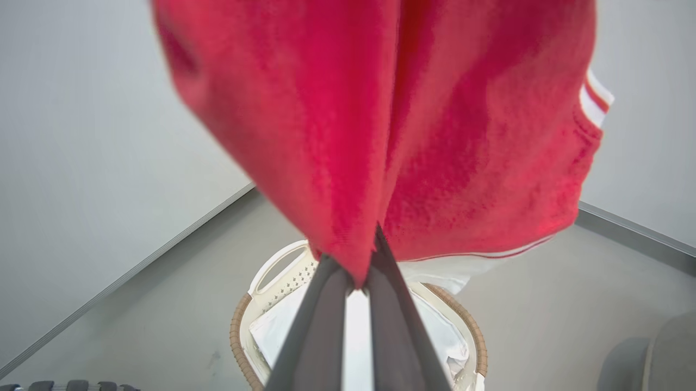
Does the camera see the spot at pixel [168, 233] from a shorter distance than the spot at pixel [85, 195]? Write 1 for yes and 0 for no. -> 0
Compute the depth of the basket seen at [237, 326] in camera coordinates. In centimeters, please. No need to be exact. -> 36
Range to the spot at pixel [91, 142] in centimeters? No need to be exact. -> 37
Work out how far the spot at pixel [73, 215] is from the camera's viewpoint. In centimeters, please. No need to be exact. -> 39
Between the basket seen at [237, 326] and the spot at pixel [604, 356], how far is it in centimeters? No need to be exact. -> 58
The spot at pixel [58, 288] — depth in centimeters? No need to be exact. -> 41
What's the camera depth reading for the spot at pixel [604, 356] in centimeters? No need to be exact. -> 41
